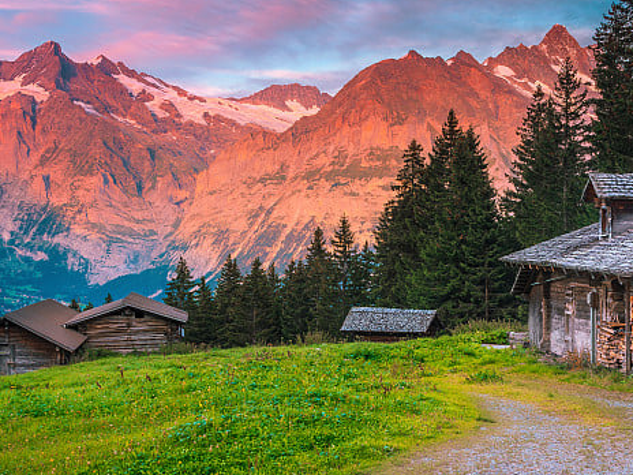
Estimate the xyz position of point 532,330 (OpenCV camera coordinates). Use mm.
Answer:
(9488, 4102, 27782)

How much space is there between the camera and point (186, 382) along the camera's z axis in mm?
18952

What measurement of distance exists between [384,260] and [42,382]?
5327 cm

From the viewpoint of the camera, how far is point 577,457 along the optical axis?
10.1 m

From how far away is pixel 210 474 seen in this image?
967cm

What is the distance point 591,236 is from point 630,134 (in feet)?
94.2

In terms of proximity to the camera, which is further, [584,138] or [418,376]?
[584,138]

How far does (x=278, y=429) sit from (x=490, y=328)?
24887 millimetres

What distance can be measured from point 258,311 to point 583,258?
55.1 metres

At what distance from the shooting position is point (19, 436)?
1348cm

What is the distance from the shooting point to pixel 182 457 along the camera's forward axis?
33.6 feet

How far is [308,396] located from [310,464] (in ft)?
15.4

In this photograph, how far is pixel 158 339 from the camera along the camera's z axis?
45.3 m

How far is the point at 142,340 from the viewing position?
1767 inches

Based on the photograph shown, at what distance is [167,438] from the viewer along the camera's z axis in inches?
442

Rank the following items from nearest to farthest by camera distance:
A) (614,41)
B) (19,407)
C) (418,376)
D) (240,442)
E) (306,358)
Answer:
(240,442), (19,407), (418,376), (306,358), (614,41)

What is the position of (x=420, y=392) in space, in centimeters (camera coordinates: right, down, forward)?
(262, 389, 1595)

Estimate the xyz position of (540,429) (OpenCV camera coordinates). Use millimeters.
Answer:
(4431, 3783, 12507)

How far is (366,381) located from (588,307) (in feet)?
31.0

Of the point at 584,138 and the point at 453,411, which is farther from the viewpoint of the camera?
the point at 584,138

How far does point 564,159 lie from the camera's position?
7067 centimetres

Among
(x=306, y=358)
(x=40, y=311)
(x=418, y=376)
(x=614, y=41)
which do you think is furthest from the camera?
(x=614, y=41)

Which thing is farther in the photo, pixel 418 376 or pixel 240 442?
pixel 418 376
